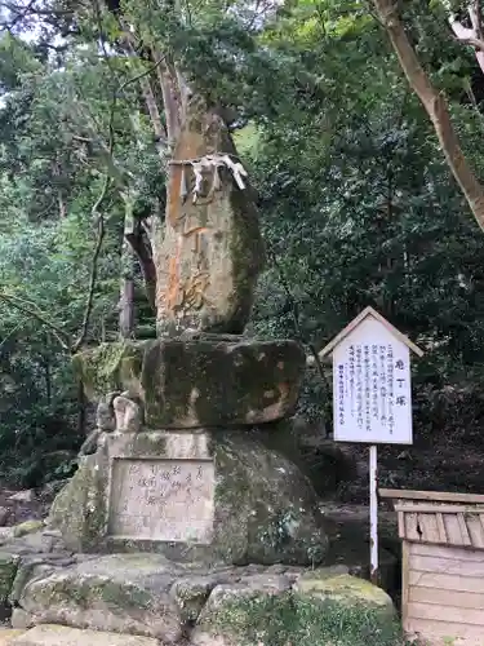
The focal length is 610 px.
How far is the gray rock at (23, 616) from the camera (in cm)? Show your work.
Endpoints: (10, 620), (33, 620)
Physical size ~ 13.7 cm
Size in pixels = 33 - 10 = 23 px
Distance = focal length * physical size / size in pixels = 610 * 13.7 / 23 = 363.3 cm
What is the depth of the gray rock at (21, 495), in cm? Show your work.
Endpoints: (7, 498), (34, 495)
Physical size ~ 33.2 cm
Size in pixels = sqrt((34 - 7)**2 + (498 - 495)**2) = 27 px
Distance = focal length * physical size / size in pixels = 610 * 33.2 / 27 = 750.1 cm
